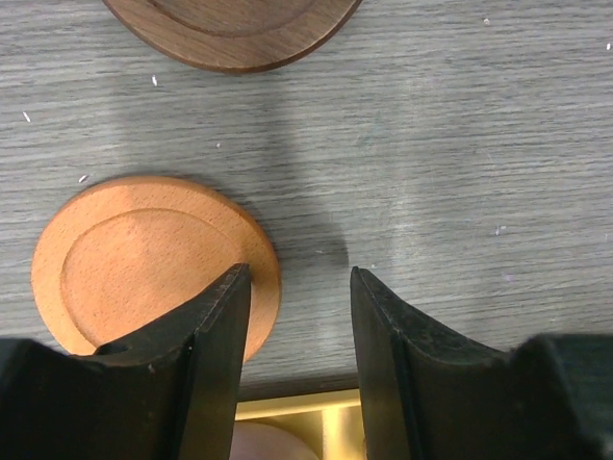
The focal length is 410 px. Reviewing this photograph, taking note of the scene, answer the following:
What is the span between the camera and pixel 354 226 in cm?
15.5

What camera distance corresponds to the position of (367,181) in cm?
14.8

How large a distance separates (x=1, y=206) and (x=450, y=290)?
0.172m

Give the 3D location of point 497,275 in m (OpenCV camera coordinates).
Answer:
(0.080, 0.019, 0.170)

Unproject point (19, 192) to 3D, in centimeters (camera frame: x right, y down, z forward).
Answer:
(-9.9, -1.3, 13.8)

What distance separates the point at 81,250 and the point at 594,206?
19.7cm

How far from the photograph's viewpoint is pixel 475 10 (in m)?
0.129

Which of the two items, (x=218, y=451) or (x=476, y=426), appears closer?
(x=476, y=426)

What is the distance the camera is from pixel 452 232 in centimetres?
16.0

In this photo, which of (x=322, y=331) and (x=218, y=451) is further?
(x=322, y=331)

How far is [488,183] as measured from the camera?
0.153 m

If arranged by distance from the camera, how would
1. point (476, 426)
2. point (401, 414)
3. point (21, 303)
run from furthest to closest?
point (21, 303) > point (401, 414) > point (476, 426)

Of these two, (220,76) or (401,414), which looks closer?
(401,414)

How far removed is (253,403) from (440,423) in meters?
0.131

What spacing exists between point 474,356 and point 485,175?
10.1cm

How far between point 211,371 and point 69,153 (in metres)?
0.095

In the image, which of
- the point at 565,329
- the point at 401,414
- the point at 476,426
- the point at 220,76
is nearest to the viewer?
the point at 476,426

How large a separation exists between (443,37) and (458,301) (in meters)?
0.104

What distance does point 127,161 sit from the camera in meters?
0.138

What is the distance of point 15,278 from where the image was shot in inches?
5.93

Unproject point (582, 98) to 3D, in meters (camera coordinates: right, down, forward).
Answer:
(0.098, -0.047, 0.144)

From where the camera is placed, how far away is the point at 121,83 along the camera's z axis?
128mm

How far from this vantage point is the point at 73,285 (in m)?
0.151
